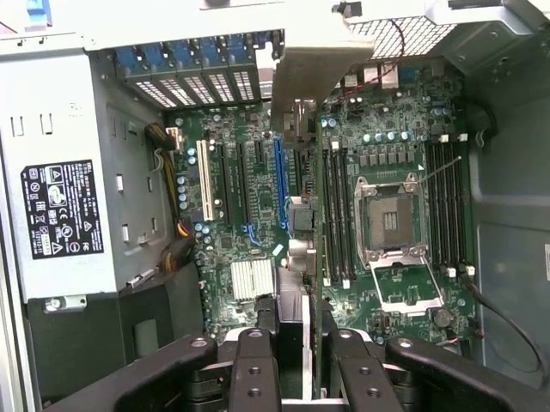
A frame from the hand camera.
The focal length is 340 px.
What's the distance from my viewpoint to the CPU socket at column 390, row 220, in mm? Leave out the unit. 371
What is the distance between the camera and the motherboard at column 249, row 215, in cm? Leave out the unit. 36.9
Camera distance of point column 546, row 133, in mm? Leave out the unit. 258
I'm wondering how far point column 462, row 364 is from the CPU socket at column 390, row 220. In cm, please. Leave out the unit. 29.3
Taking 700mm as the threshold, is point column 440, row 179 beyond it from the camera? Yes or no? No.
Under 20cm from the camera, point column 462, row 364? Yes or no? Yes.
